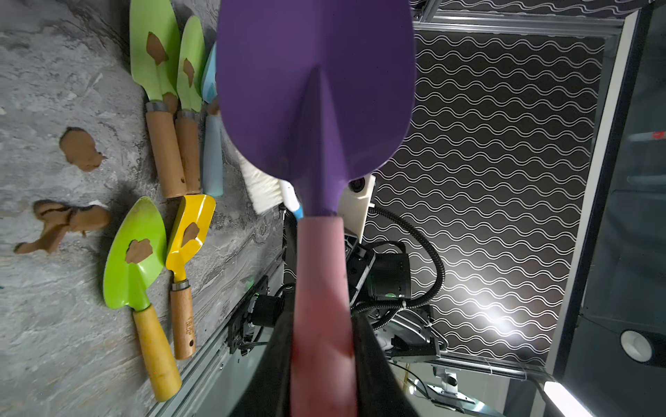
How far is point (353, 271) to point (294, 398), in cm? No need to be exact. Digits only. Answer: 20
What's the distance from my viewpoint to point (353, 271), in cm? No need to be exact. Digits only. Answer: 26
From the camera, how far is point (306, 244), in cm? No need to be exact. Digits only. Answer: 9
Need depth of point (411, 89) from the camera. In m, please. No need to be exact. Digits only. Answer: 0.09
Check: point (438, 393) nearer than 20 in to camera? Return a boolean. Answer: false
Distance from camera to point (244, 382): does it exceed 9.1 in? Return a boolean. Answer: true
